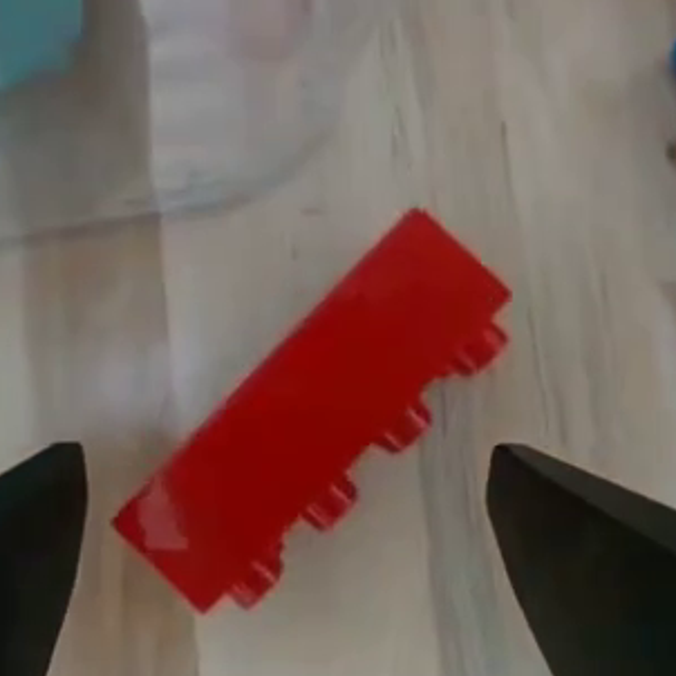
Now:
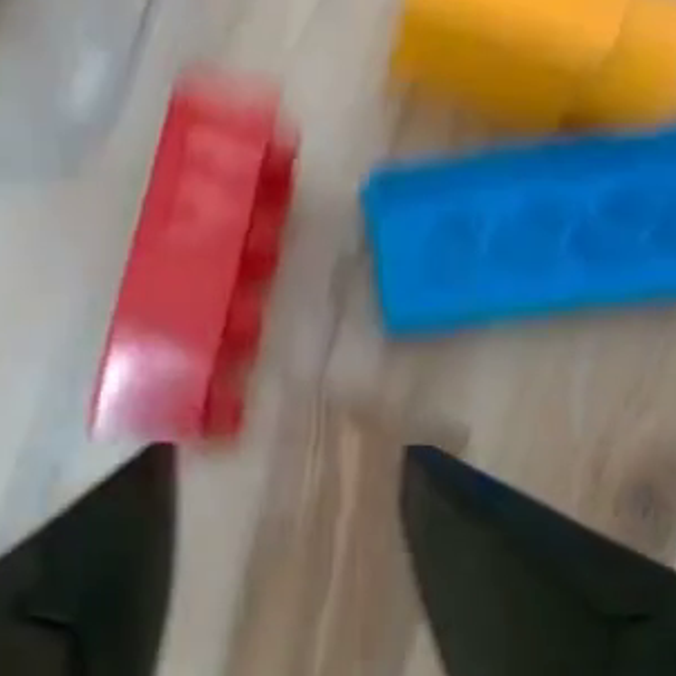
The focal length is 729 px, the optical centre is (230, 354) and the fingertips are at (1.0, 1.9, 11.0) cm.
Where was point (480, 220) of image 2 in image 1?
out of view
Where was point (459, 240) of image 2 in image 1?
out of view
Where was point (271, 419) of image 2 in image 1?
[673, 339]
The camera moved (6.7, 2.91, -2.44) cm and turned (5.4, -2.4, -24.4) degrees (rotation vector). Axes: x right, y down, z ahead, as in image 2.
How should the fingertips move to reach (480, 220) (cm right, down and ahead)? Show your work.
Match in image 1: out of view, so can't triangulate
Estimated depth: about 13.8 cm
Right of the camera = (x - centre x) * depth / focal length = (480 - 230) * 13.8 / 729 = 4.7 cm
Down from the camera = (y - centre y) * depth / focal length = (220 - 354) * 13.8 / 729 = -2.5 cm
Offset = (right, down, depth) - fingertips = (4.7, -2.5, 13.8) - (1.0, 1.9, 11.0) = (3.7, -4.4, 2.8) cm
Would closing now pinch that exact spot? no
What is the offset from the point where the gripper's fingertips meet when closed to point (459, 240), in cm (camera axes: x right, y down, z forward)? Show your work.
Match in image 1: out of view, so can't triangulate
Estimated depth: about 13.8 cm
Right of the camera = (x - centre x) * depth / focal length = (459 - 230) * 13.8 / 729 = 4.3 cm
Down from the camera = (y - centre y) * depth / focal length = (240 - 354) * 13.8 / 729 = -2.2 cm
Offset = (right, down, depth) - fingertips = (4.3, -2.2, 13.8) - (1.0, 1.9, 11.0) = (3.3, -4.1, 2.8) cm
Would closing now pinch that exact spot? no
